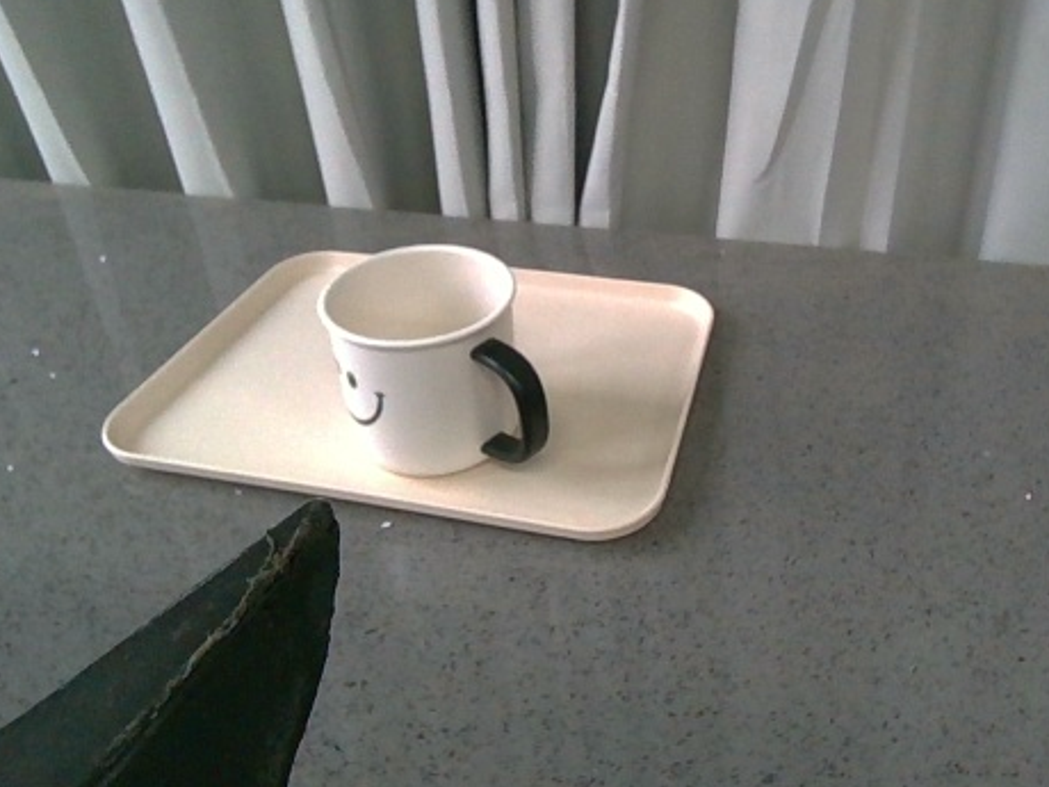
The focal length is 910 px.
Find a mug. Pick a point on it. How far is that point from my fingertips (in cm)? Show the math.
Where the fingertips would meet: at (712, 532), depth ≈ 10.0 cm
Mug: at (441, 386), depth ≈ 41.8 cm
Forward = object depth - fingertip depth = 41.8 - 10.0 = 31.8 cm
Right of the fingertips ≈ -10.0 cm
Down from the fingertips ≈ 0.4 cm
Distance = √(forward² + right² + down²) = √(31.8² + (-10.0)² + 0.4²) = 33.3 cm
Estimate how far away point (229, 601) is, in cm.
7.9
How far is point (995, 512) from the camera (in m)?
0.439
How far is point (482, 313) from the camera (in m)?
0.481
